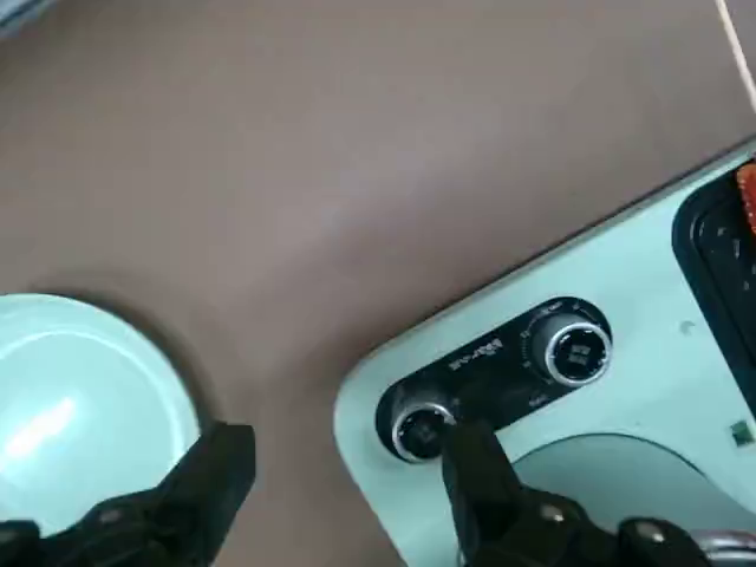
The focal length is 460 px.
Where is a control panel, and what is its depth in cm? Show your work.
Location: (495, 376)
Opposite edges: (379, 439), (607, 322)
Size in pixels = √((607 - 379)² + (439 - 322)²) = 256 px
True size ≈ 12.7 cm
Distance = focal length · true size / size in pixels = 460 · 12.7 / 256 = 22.8 cm
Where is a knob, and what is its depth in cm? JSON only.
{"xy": [577, 351], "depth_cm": 20.9}
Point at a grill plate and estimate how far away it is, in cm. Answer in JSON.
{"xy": [725, 272], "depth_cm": 22.3}
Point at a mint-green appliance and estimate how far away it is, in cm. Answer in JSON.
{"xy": [644, 308], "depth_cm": 22.5}
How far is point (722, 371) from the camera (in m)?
0.229
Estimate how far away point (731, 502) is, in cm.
22.7
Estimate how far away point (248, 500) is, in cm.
30.6
